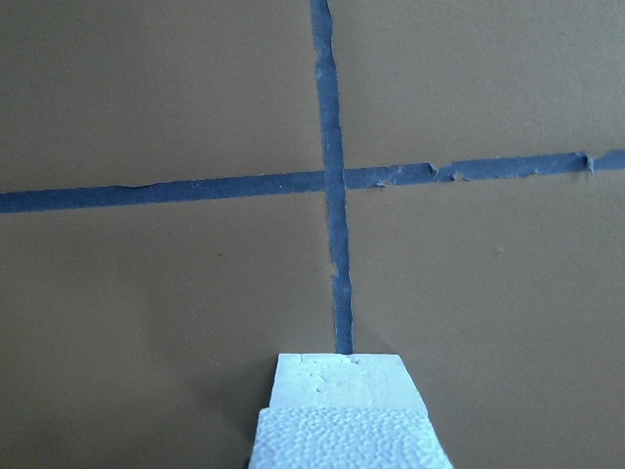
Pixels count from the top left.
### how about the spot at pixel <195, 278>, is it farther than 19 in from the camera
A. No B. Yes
A

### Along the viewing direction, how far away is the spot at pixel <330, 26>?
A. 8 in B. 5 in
A

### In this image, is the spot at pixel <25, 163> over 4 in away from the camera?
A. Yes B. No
A

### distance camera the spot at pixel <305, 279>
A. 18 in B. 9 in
B

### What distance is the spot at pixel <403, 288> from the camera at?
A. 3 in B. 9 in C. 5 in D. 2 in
B

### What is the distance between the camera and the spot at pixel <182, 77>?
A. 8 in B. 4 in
A

